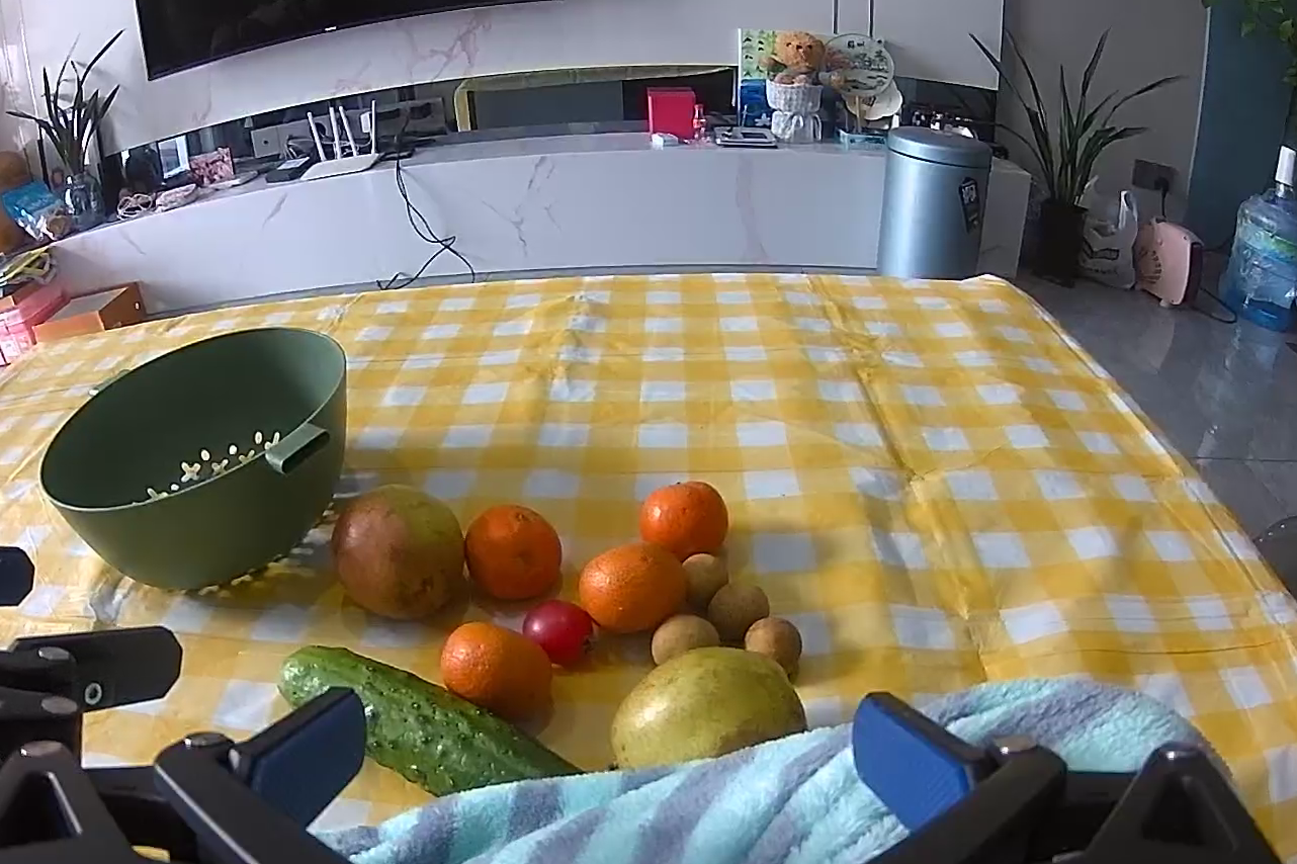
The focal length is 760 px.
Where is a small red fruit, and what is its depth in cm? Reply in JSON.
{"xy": [558, 627], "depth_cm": 32.5}
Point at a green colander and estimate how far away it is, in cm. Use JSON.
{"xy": [255, 417], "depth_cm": 47.7}
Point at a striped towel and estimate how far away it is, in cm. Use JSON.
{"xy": [783, 818], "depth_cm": 15.7}
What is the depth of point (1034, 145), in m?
1.719
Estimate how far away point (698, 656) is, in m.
0.259
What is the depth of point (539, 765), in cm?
25.6
